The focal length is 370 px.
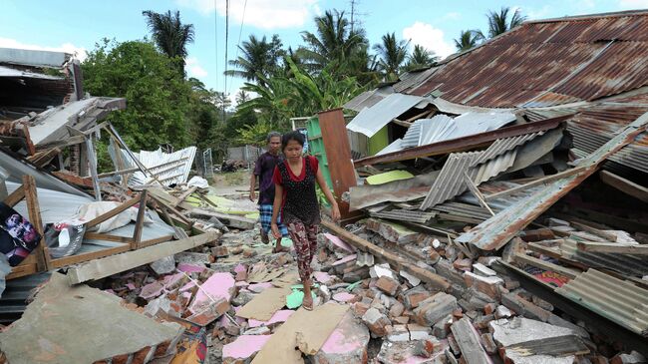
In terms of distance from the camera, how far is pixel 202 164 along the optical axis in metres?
19.3

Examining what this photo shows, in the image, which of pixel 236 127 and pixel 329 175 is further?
pixel 236 127

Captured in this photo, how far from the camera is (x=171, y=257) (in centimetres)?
437

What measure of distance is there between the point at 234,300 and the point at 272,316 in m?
0.58

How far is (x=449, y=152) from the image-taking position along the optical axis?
488cm

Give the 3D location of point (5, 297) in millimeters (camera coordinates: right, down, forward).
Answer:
(-2400, 871, 2801)

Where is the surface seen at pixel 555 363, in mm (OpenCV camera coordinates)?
(1211, 948, 1942)

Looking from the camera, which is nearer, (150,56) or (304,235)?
(304,235)

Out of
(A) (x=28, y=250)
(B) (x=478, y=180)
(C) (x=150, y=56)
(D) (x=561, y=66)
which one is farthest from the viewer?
(C) (x=150, y=56)

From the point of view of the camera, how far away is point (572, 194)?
12.2 feet

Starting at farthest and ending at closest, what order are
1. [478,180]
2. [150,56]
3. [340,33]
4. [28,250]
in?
[340,33], [150,56], [478,180], [28,250]

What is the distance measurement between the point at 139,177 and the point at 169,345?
9842mm

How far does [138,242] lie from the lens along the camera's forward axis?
387 cm

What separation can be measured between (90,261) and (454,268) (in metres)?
3.11

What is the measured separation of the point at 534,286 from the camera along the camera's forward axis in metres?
2.46

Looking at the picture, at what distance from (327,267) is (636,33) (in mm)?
7600

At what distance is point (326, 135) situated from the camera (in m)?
5.23

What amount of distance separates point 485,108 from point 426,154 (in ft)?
7.96

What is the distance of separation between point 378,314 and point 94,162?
514cm

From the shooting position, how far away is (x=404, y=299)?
2939mm

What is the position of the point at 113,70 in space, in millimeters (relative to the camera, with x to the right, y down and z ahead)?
(-8780, -4649, 15477)

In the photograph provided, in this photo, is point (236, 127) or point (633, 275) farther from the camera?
point (236, 127)

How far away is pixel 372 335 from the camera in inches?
105
